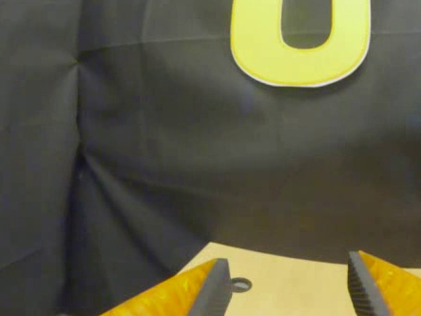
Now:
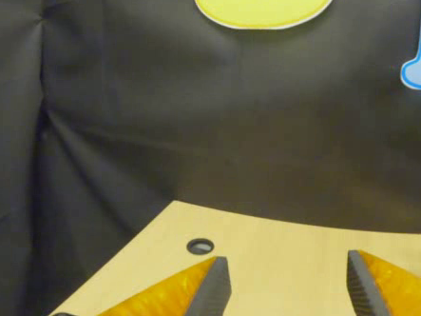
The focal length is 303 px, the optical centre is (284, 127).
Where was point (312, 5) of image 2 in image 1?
[346, 63]
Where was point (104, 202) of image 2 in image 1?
[140, 241]
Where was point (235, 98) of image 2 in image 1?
[274, 150]
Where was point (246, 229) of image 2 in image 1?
[280, 269]
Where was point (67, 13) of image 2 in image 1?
[104, 60]
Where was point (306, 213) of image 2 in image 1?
[340, 255]
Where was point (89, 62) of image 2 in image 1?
[128, 109]
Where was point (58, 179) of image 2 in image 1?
[93, 217]
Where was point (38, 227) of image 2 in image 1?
[71, 261]
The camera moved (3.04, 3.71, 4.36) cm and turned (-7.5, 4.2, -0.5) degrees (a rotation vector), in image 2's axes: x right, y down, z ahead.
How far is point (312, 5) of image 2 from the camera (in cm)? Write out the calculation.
Same point in image 1: (346, 63)
Lens distortion: too large to triangulate
Depth ~ 53.9 cm
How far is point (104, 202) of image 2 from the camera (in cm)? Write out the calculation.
Same point in image 1: (140, 241)
Lens distortion: too large to triangulate
Depth ~ 76.9 cm
